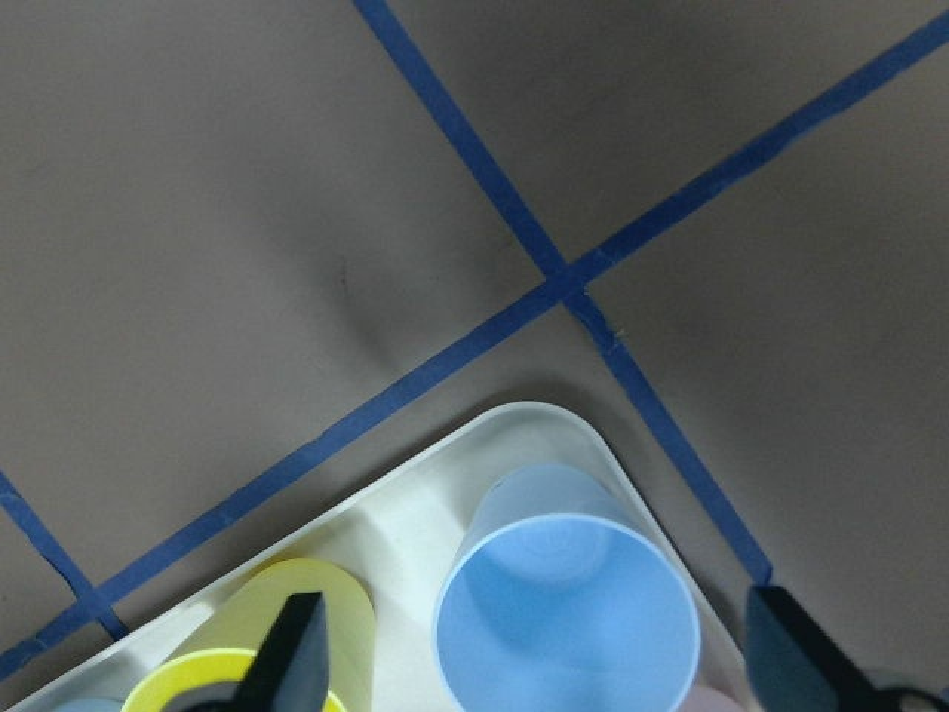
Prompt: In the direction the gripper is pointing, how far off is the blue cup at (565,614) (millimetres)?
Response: 94 millimetres

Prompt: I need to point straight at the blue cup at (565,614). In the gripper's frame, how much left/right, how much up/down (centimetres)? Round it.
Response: 2 centimetres to the right, then 5 centimetres down

